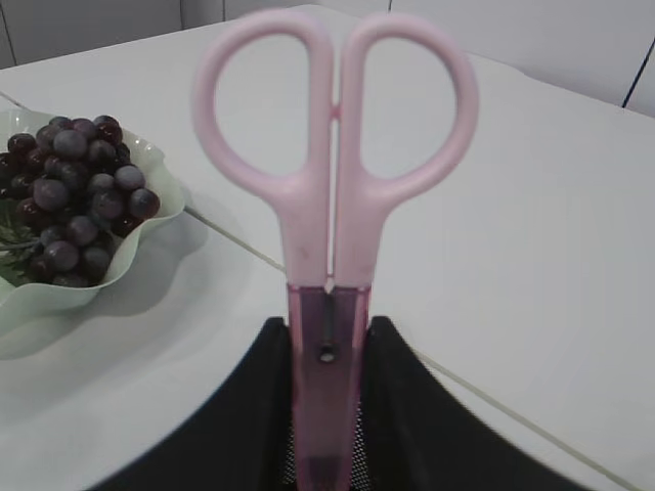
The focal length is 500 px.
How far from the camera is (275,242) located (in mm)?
388

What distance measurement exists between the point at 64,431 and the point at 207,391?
71mm

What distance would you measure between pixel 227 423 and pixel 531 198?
17.73 inches

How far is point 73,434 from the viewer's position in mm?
253

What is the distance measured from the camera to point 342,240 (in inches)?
4.15

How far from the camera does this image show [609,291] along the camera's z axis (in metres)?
0.378

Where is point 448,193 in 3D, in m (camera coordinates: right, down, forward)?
(0.111, -0.030, 0.468)

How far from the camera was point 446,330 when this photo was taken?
0.332 meters

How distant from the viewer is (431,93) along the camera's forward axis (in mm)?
661

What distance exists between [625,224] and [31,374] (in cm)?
47.0

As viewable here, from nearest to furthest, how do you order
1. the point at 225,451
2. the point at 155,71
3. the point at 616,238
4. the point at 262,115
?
the point at 225,451 < the point at 616,238 < the point at 262,115 < the point at 155,71

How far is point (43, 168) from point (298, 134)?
256mm

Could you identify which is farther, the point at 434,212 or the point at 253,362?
the point at 434,212

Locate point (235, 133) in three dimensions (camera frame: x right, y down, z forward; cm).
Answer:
(-9.7, -9.6, 52.4)

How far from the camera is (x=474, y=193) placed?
0.472 metres

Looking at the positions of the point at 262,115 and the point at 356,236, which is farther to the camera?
the point at 262,115

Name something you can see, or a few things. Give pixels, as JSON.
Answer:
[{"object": "pink scissors", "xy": [334, 205]}]

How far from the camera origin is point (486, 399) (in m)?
0.292
